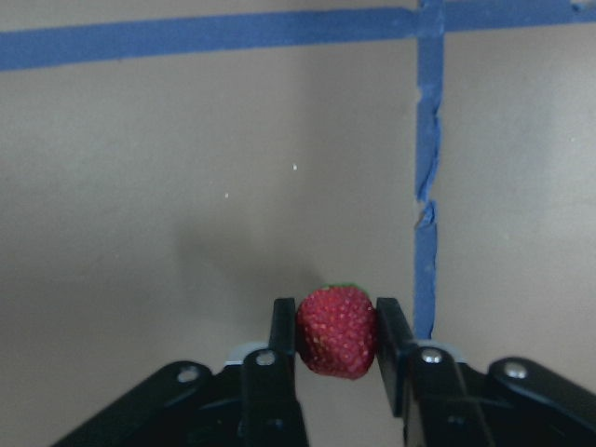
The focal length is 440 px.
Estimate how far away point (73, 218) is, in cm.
14.0
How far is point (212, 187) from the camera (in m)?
0.147
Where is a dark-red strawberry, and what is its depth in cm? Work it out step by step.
Pixel: (336, 317)
Endpoints: (336, 285), (336, 375)
Size in pixels = 375 − 285 = 90 px
True size ≈ 3.0 cm
Distance from the camera = focal length × true size ÷ size in pixels = 440 × 3.0 ÷ 90 = 14.7 cm
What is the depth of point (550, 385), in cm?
10.1
